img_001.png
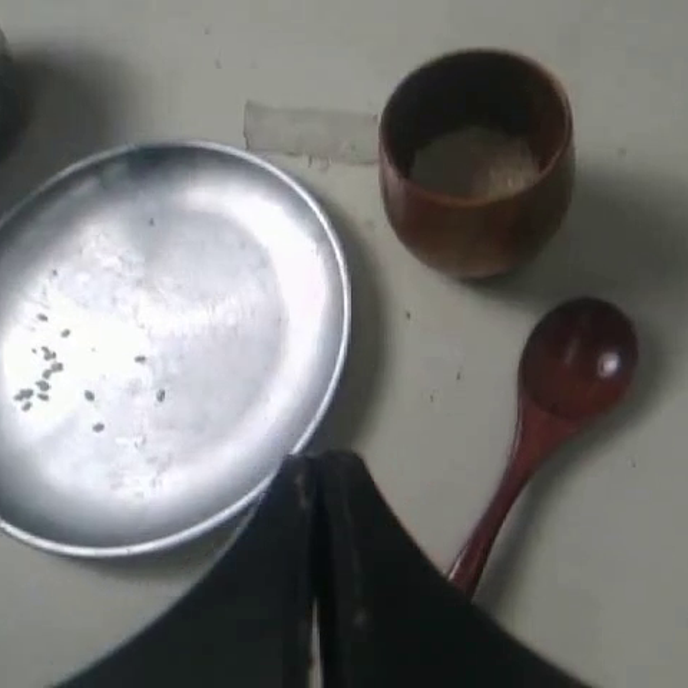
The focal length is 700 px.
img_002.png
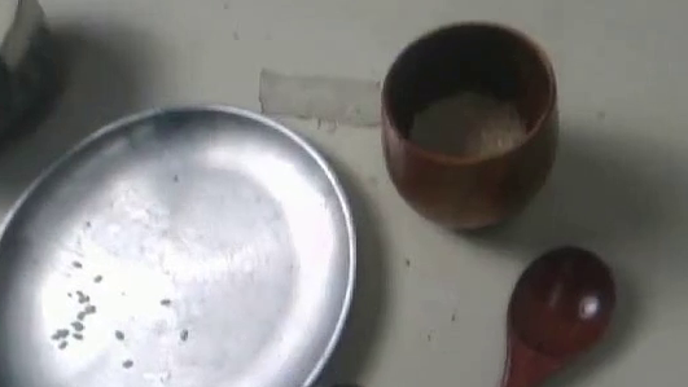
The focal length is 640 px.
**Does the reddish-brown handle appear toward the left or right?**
right

